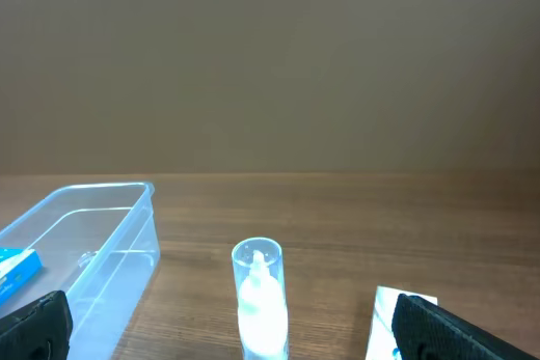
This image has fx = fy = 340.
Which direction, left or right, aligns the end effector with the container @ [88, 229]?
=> Left, as far as I can tell.
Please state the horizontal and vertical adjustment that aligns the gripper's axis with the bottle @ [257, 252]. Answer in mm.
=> The alignment correction needed for the bottle @ [257, 252] in the gripper's own frame is 9 millimetres right and 44 millimetres down.
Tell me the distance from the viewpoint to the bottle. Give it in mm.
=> The depth is 194 millimetres.
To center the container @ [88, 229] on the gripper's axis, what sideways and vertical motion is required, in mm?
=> It's 196 millimetres left and 158 millimetres down in the gripper's frame.
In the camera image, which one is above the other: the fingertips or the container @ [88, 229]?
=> In the camera image, the container @ [88, 229] is above the fingertips.
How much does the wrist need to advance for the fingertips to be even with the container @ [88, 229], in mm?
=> It's 293 millimetres.
